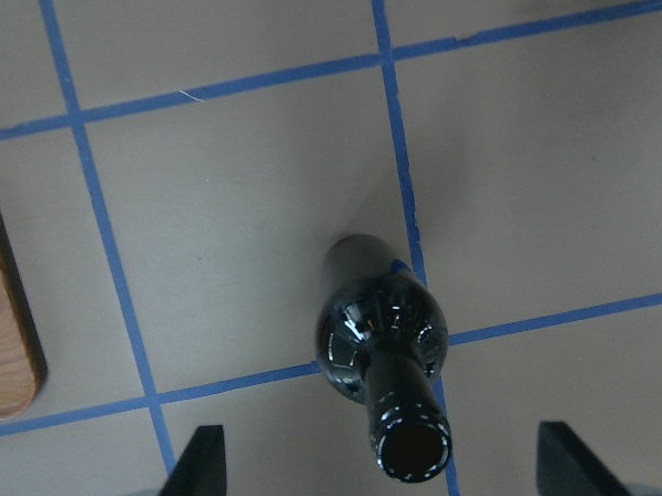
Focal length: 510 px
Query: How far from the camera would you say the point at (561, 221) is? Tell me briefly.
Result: Maybe 16 in.
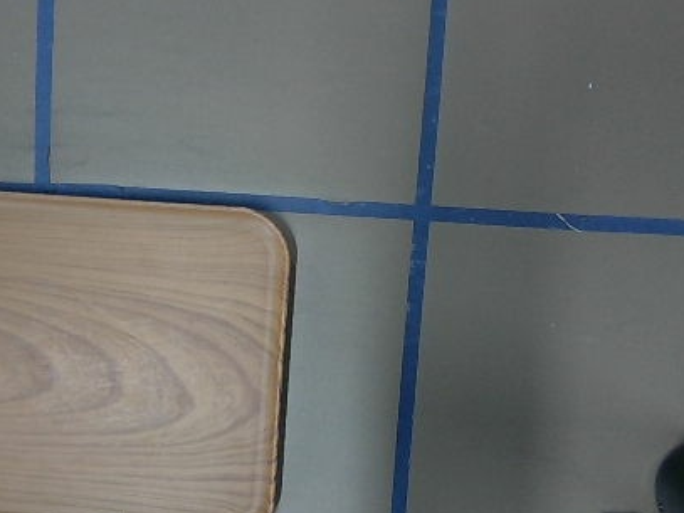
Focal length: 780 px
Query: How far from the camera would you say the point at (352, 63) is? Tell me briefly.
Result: Maybe 19 in.
